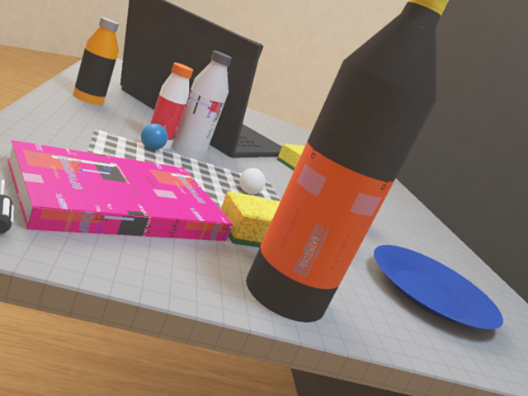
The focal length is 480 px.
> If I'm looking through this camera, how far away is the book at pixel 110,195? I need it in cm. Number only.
48.9
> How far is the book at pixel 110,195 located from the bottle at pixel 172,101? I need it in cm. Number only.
28.2
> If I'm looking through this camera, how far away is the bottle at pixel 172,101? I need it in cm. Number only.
73.0
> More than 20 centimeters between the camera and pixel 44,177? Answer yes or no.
yes
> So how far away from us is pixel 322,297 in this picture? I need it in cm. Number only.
45.6
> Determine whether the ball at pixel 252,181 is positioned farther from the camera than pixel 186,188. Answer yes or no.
yes
